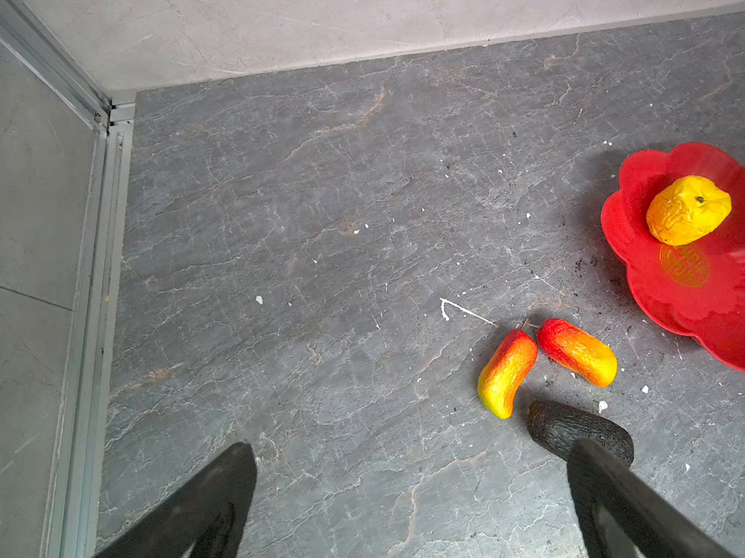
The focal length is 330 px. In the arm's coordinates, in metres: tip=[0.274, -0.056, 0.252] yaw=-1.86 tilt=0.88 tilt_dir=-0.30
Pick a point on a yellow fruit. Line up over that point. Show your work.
Yellow fruit: pixel (687, 211)
Spot straight below the gripper: (406, 443)
Offset right in the image ≈ 0.304 m
Offset up in the image ≈ 0.213 m
Image right, in the arm's axes = (cos(yaw), sin(yaw)) = (cos(-1.86), sin(-1.86)) = (-0.285, -0.958)
Image up, in the arm's axes = (-sin(yaw), cos(yaw)) = (0.958, -0.285)
Move = offset right · image right + offset up · image up = 0.304 · (-0.285, -0.958) + 0.213 · (0.958, -0.285) = (0.117, -0.352) m
New position = tip + move = (0.274, -0.056) + (0.117, -0.352) = (0.391, -0.408) m
Length of the move = √(0.117² + (-0.352)²) = 0.371 m
Lined up before the move (within 0.02 m)? 0.371 ≥ 0.02, so no
